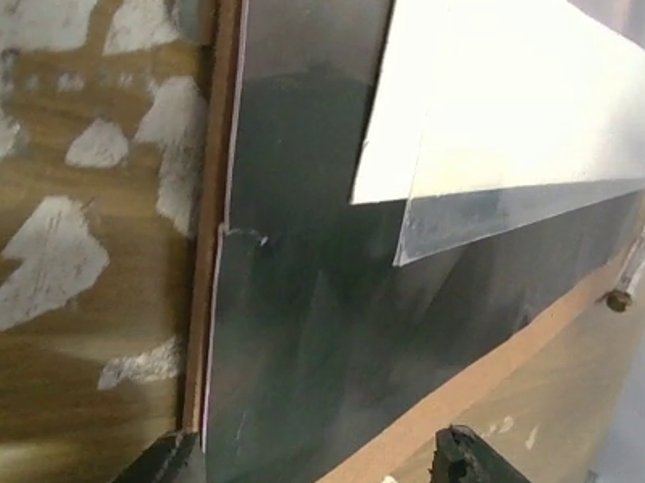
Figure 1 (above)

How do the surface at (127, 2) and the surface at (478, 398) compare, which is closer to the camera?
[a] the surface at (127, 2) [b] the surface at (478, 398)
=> a
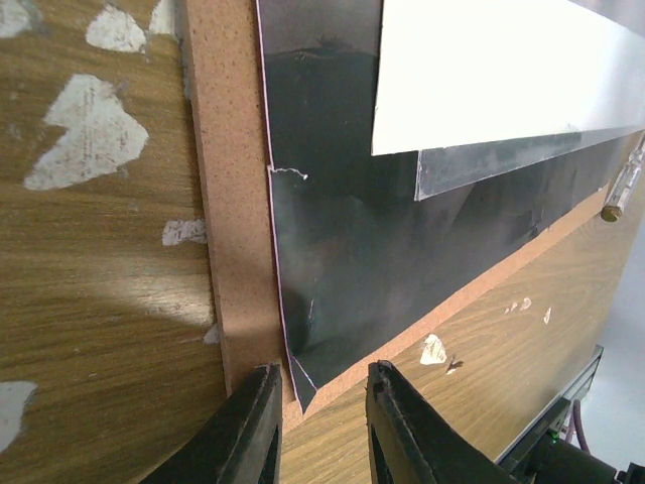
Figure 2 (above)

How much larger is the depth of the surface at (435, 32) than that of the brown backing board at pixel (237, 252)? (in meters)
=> 0.024 metres
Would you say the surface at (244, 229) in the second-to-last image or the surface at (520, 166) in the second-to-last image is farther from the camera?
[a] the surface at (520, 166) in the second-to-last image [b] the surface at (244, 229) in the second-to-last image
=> a
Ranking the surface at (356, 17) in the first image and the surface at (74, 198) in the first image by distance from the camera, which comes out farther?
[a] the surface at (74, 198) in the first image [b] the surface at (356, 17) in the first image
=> b
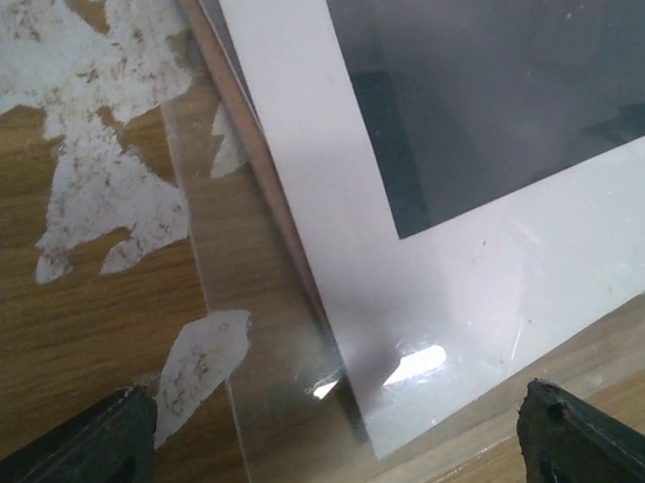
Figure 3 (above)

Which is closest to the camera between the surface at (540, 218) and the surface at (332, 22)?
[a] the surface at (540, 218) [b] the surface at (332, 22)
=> b
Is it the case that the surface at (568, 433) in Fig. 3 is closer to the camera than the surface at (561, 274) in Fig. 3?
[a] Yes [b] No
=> a
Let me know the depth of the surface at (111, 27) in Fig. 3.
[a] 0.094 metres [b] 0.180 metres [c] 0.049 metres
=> a
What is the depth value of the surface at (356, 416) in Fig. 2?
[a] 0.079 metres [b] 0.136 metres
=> b
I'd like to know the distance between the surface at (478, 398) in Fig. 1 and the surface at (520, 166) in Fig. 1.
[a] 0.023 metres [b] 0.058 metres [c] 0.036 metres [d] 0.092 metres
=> d
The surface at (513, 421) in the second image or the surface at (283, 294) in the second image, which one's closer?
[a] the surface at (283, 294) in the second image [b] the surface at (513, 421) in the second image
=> a
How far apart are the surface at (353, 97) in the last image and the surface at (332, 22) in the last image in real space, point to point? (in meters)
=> 0.019 metres
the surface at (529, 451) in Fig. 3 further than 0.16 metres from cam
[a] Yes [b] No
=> b
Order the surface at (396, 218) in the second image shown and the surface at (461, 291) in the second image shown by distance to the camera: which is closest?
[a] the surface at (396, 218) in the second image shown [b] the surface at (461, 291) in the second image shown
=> a
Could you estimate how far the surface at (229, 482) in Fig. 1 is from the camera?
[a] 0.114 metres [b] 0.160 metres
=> a
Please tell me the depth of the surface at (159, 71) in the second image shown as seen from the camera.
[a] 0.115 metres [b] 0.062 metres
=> b
